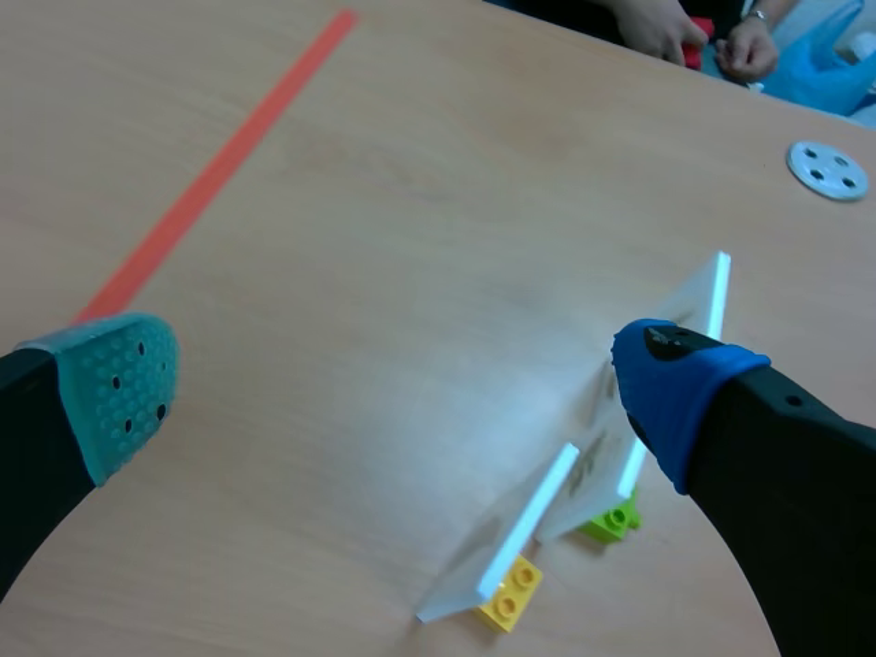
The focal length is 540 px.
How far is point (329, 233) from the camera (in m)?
0.37
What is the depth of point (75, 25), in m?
0.43
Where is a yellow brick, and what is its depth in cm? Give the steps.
Position in the image: (507, 608)
Endpoints: (488, 625), (536, 567)
Apparent size = sqrt((536 - 488)^2 + (625 - 567)^2) = 75 px
Real size ≈ 3.6 cm
Distance = focal length * real size / apparent size = 540 * 3.6 / 75 = 25.9 cm
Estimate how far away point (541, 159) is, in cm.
43.9
